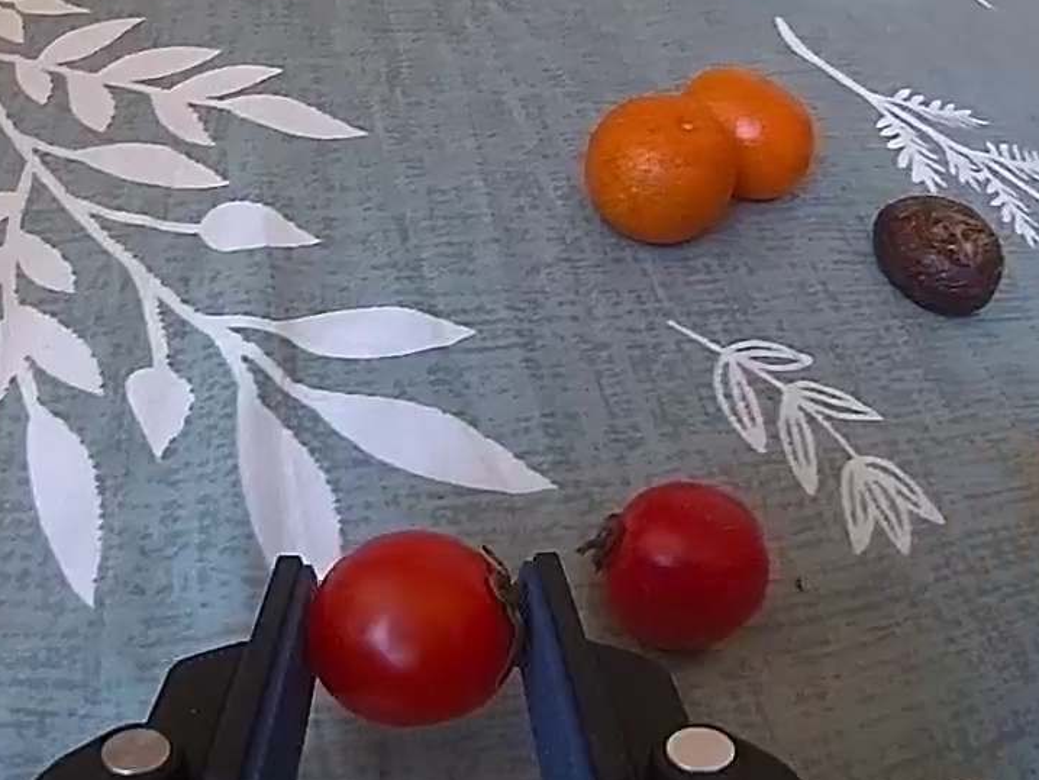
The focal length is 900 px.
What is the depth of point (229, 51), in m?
0.270
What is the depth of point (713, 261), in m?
0.222
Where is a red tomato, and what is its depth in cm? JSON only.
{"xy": [410, 628], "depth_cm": 10.5}
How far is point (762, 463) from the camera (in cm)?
17.8
